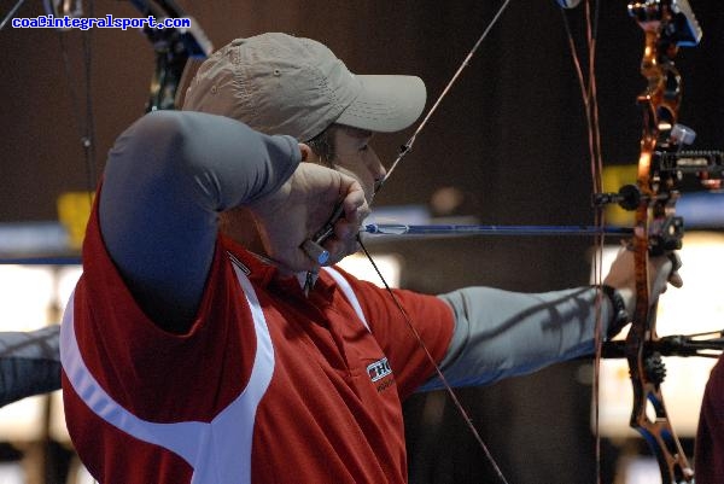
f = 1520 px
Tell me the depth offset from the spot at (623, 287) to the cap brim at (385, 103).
-0.41 meters
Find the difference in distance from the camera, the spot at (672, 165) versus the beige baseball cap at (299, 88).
0.39 meters
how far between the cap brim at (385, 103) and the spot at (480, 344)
0.46 meters
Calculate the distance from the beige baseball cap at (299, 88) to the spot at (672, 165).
0.61 meters
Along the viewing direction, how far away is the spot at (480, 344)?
2.05 meters
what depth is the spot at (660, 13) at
1.98 meters
